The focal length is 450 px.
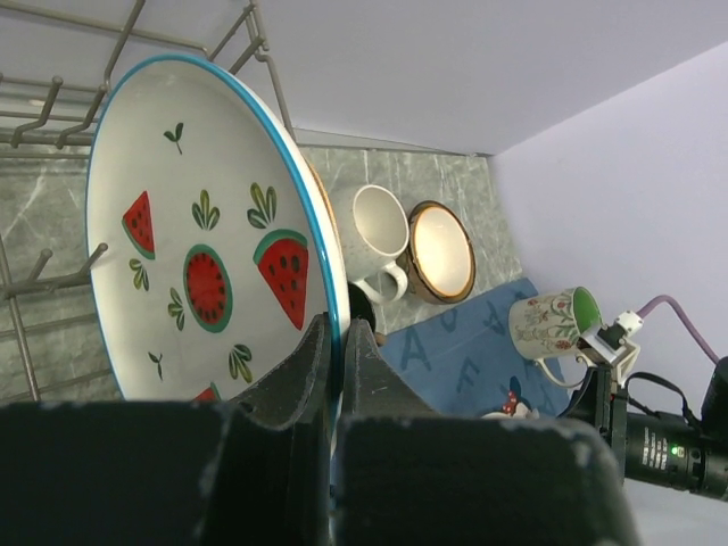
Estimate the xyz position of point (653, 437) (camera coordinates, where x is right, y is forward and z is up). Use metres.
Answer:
(0.239, 0.362, -0.133)

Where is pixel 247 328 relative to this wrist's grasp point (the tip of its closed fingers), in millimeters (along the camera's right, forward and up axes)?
(-43, 42, -5)

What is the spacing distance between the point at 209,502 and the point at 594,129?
0.840m

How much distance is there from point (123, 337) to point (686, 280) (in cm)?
76.5

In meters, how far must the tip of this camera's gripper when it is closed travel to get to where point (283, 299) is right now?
0.035

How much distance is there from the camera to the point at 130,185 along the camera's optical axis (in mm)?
220

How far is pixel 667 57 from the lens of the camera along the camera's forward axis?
604 millimetres

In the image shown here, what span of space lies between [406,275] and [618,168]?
1.477 feet

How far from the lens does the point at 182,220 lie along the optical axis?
0.206m

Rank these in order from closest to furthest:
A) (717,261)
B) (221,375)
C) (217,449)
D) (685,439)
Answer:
(217,449) → (221,375) → (685,439) → (717,261)

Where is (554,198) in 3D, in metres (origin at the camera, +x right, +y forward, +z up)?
(0.343, 0.792, 0.138)

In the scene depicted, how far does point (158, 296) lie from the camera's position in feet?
0.760

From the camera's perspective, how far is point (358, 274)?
1.540ft

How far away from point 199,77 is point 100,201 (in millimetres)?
107

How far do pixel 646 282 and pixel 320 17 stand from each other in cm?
65.3

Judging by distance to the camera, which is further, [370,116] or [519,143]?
[519,143]

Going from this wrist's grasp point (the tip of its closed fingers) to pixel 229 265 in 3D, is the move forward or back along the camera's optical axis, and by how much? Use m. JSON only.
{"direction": "forward", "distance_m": 0.043}

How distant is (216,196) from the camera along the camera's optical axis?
0.188 meters

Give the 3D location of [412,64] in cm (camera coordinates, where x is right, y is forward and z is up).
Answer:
(5.0, 44.8, 21.4)

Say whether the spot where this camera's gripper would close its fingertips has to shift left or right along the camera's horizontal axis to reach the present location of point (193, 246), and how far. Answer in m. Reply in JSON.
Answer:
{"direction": "left", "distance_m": 0.072}

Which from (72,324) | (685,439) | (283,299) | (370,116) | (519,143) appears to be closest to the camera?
(283,299)

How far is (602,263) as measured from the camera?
0.757 metres

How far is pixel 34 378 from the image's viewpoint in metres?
0.296

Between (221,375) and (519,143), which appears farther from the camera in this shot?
(519,143)

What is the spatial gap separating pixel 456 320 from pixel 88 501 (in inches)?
24.53

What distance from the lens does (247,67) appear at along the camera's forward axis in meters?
0.383

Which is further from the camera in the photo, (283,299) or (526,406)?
(526,406)
